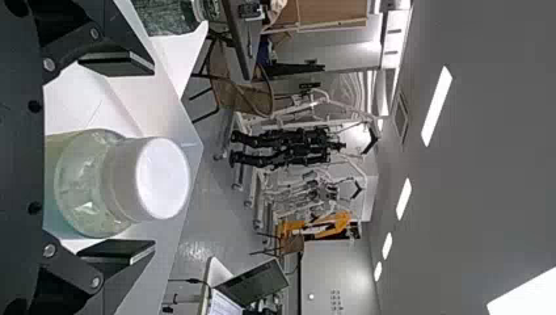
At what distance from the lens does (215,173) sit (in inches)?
119.15

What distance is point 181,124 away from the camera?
1.383ft

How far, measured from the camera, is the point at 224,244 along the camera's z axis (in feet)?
10.290

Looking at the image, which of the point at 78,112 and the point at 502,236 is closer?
the point at 78,112

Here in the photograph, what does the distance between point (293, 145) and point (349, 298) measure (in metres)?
4.265

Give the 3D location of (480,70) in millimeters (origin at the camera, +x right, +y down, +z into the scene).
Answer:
(1970, -854, 2796)

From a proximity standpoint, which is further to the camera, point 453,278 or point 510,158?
point 453,278

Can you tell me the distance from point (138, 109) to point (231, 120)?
10.135 ft

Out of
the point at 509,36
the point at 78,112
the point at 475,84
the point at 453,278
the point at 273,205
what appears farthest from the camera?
the point at 273,205

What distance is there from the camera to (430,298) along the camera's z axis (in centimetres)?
408.7

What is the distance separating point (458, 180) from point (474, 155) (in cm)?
43.9

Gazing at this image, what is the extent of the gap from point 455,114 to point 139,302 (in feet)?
12.205

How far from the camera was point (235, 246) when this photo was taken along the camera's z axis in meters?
3.440

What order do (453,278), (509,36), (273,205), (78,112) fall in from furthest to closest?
(273,205), (453,278), (509,36), (78,112)

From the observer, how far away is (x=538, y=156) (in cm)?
216.0

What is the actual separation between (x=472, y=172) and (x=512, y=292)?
3.794ft

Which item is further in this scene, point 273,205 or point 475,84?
point 273,205

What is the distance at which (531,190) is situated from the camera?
7.362 ft

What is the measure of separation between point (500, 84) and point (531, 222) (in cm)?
120.4

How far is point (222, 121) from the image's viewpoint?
3223mm

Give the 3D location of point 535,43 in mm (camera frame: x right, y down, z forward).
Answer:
(1916, -849, 2136)

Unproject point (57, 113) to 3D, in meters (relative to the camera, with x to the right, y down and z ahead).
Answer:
(-0.225, -0.043, 0.283)

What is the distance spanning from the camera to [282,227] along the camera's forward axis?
18.767 feet
